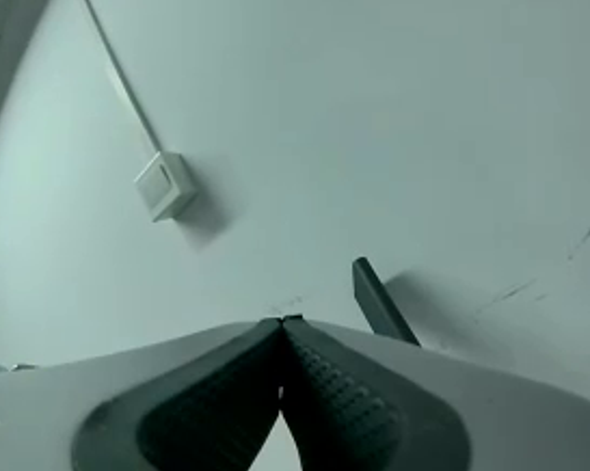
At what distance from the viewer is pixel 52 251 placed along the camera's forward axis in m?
0.80

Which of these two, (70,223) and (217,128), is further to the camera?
(70,223)

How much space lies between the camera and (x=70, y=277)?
0.77m

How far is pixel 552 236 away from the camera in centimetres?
32.0

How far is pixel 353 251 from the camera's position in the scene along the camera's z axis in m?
0.43

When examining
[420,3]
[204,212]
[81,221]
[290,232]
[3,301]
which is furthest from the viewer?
[3,301]

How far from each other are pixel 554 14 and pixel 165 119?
0.60 m

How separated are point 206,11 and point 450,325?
598 millimetres

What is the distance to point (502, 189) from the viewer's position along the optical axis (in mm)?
334

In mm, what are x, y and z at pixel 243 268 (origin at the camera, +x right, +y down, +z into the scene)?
(-79, 53, 508)

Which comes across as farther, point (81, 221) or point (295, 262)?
point (81, 221)

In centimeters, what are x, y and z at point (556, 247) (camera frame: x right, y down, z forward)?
(29.2, 2.8, 32.0)

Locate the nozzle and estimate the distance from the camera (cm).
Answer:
[383,301], 36.0 cm

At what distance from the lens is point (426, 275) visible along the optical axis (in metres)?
0.39

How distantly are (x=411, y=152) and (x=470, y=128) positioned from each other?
0.242ft

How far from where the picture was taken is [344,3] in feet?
1.18

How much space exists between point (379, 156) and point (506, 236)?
0.580 ft

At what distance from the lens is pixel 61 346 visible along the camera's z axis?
87.4cm
